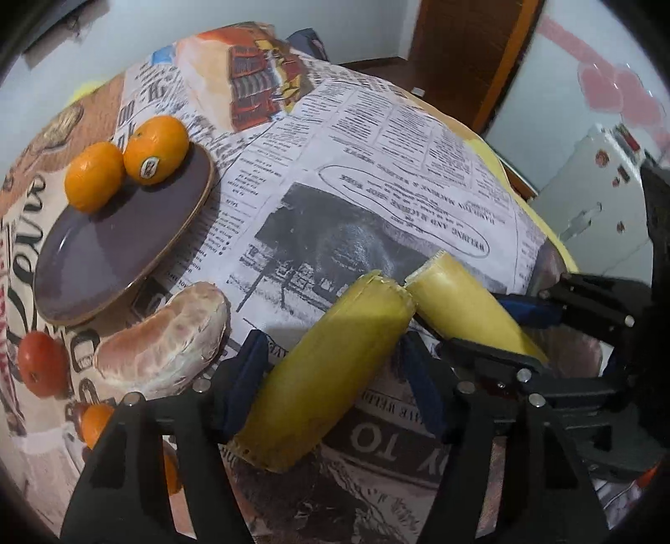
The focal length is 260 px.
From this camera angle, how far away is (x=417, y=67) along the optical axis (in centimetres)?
147.0

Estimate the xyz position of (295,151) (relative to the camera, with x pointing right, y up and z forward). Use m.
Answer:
(-0.032, 0.094, 0.187)

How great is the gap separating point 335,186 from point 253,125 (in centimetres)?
11.2

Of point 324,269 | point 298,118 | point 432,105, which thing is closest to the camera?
point 324,269

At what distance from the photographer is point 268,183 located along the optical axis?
173 millimetres

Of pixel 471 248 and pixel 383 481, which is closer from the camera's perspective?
pixel 383 481

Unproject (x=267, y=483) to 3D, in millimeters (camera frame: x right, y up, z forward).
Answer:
(-33, -103, 89)

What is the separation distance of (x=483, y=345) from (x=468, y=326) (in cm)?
1.3

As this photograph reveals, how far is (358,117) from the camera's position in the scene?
214mm

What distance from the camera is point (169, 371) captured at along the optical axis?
95 mm

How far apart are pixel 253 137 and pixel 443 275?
7.41 inches

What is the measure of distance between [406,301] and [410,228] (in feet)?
0.212

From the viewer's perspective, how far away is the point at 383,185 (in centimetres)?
17.9

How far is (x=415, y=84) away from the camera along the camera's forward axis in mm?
1432

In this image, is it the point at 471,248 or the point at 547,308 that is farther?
the point at 471,248

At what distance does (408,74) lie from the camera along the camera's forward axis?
1511 millimetres

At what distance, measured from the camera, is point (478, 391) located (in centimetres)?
7.0

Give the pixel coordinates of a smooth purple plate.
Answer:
[113,247]

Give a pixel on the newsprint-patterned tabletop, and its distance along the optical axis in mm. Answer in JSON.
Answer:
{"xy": [377, 176], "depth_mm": 182}

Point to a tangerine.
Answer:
(94, 419)
